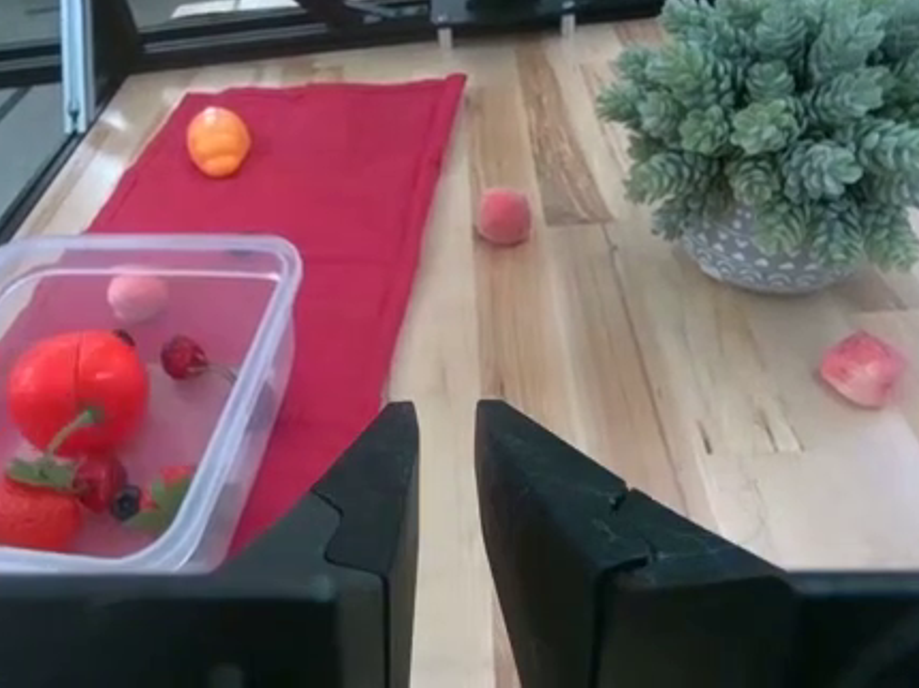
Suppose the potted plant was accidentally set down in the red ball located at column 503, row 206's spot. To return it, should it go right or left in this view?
right
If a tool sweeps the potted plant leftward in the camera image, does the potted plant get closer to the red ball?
yes
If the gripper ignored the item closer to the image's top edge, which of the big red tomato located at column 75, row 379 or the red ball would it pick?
the big red tomato
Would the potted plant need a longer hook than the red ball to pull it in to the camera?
no
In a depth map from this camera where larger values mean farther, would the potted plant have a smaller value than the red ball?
yes
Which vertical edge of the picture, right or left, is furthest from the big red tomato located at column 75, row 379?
right
